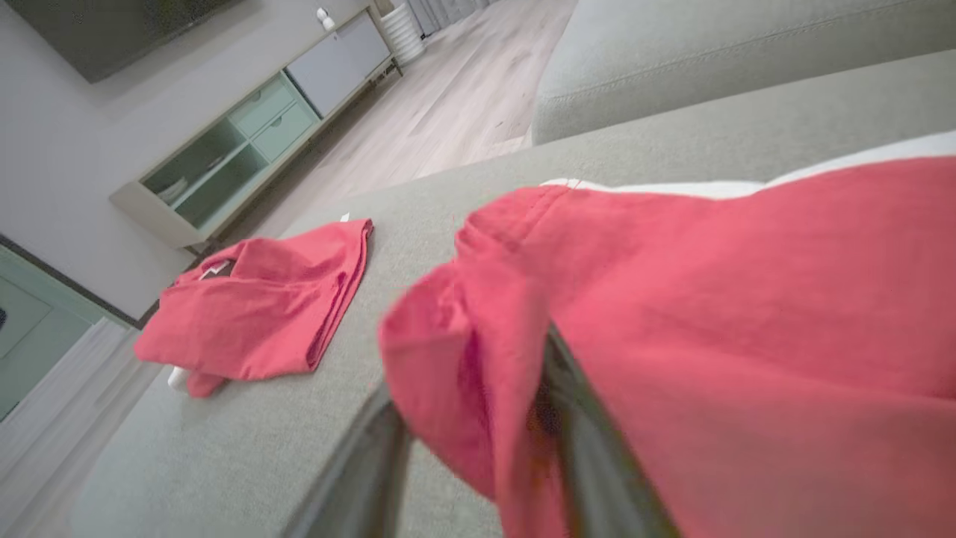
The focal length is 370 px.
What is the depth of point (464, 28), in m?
2.951
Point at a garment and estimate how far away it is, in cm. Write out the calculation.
Position in the image: (240, 326)
Edge pixels: (139, 339), (357, 286)
Apparent span = sqrt((357 - 139)**2 + (339 - 286)**2) = 224 px
Actual span ~ 19.2 cm
Depth = focal length * actual span / apparent span = 370 * 19.2 / 224 = 31.7 cm
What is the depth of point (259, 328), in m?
0.305
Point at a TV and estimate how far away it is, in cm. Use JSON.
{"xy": [101, 32], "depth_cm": 152.2}
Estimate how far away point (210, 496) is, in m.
0.244
